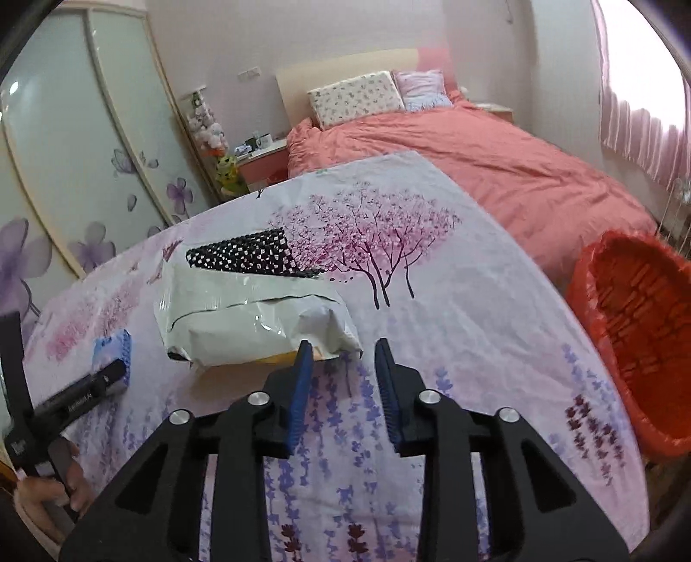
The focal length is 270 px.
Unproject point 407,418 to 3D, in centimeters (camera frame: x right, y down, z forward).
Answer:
(1.8, 4.0, 6.9)

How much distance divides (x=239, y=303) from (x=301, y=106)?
2.146 m

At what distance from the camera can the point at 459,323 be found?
169mm

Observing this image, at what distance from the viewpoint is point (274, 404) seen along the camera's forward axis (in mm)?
74

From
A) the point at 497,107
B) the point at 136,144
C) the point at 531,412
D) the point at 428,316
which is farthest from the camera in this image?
the point at 497,107

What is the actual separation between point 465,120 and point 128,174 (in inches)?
82.38

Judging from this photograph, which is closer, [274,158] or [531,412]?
[531,412]

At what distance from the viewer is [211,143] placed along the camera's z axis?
171.0cm

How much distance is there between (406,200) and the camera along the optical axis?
0.294 m

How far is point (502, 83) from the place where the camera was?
1764 mm

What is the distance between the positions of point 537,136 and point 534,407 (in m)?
3.315

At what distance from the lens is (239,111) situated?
1.747 meters

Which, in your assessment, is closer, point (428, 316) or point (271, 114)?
point (428, 316)

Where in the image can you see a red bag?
(635, 337)

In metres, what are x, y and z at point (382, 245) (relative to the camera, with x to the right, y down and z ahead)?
(0.034, -0.034, 0.245)

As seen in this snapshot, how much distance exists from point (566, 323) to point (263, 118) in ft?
7.681

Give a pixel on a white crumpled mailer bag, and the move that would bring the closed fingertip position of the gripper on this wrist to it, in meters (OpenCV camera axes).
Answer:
(255, 320), offset (-0.045, -0.018, -0.006)

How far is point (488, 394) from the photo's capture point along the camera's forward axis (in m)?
0.130

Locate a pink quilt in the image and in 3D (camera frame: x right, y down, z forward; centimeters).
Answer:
[497,160], at (63.1, -50.3, 89.6)

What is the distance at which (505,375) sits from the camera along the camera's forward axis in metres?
0.134
